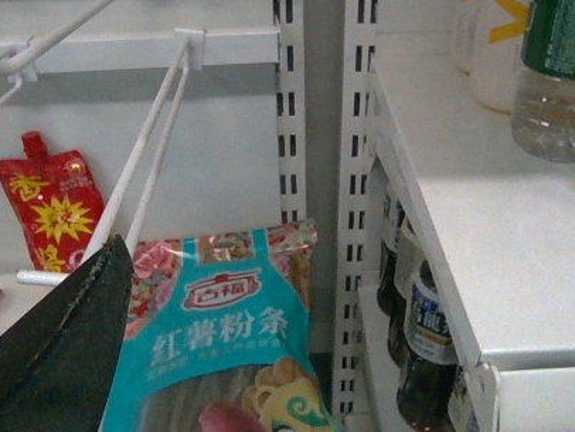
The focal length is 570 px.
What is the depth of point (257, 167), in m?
0.595
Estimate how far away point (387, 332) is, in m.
0.625
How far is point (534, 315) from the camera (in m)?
0.261
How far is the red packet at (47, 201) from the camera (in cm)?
56.3
